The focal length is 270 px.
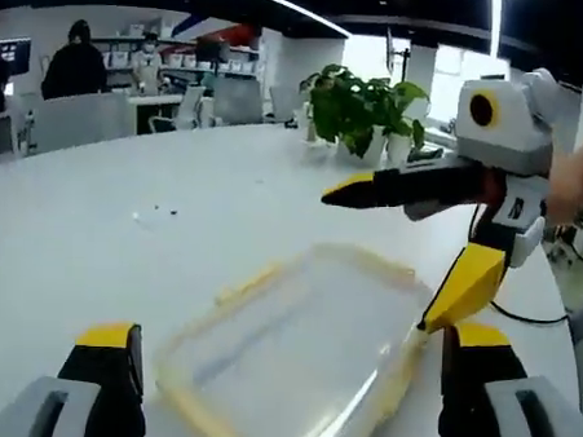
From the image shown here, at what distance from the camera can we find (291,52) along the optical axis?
18.796ft

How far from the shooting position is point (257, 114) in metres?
2.837

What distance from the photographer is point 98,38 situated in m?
3.182

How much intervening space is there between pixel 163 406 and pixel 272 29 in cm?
701.4

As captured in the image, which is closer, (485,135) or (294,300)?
(485,135)

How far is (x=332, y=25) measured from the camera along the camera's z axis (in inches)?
188.73

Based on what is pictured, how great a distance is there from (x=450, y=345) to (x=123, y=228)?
0.383 metres

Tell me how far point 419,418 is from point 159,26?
600.1cm

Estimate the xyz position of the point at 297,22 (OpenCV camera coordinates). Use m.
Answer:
(0.100, -4.553, 5.216)

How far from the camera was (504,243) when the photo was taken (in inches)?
4.07

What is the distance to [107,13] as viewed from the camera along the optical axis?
120.89 inches

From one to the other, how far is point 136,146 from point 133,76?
13.348 feet

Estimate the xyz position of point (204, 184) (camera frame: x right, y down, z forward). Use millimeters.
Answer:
(-167, -64, 505)

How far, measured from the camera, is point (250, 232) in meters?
0.371

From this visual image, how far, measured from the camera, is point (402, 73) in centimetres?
195.1

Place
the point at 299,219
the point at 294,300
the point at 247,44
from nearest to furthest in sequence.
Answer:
the point at 294,300 < the point at 299,219 < the point at 247,44

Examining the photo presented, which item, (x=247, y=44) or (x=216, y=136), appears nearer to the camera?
(x=216, y=136)

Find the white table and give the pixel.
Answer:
(67, 261)
